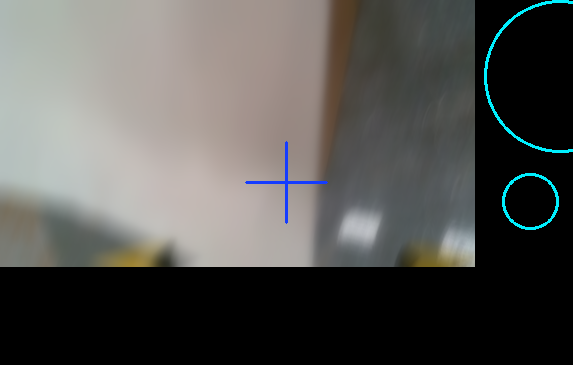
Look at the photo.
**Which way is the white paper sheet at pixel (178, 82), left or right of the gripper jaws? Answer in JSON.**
{"result": "left"}

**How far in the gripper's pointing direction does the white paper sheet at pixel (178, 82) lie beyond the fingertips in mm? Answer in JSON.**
{"result_mm": 29}

